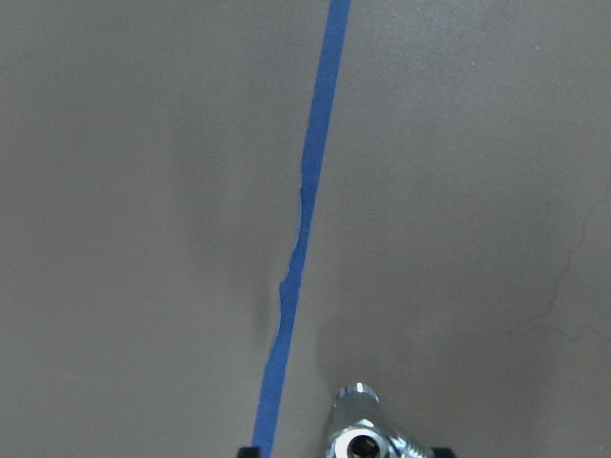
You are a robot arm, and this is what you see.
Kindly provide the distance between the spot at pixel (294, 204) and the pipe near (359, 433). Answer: 10.3 cm
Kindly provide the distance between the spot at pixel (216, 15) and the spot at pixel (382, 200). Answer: 12.5 cm
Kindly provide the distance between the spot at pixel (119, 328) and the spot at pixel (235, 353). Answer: 5.9 cm
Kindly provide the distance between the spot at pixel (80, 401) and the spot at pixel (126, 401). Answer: 2.3 cm
